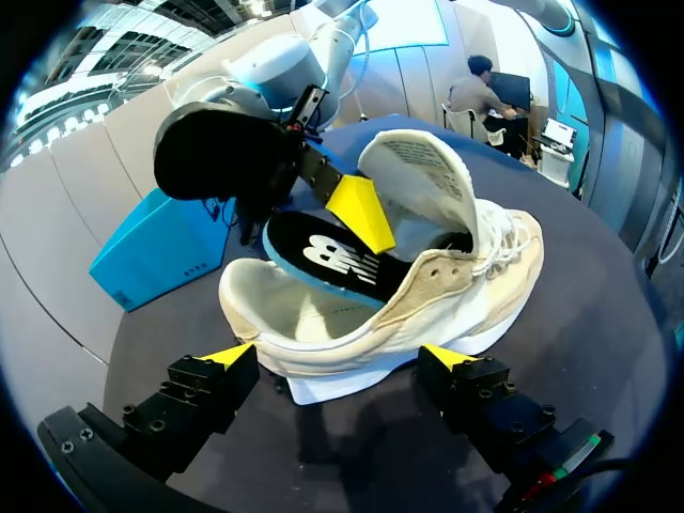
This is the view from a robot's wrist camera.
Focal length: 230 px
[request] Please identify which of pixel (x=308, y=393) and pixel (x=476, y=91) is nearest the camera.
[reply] pixel (x=308, y=393)
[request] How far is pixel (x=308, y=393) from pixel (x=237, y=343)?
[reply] about 11.5 cm
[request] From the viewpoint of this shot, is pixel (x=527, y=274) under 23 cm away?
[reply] yes
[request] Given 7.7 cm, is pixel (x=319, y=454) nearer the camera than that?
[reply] no
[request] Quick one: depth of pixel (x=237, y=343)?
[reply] about 22.3 cm
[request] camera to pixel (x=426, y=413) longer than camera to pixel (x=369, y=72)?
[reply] no
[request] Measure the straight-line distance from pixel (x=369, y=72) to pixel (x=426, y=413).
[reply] about 226.2 cm
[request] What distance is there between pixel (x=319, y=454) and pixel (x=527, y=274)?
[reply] about 21.9 cm
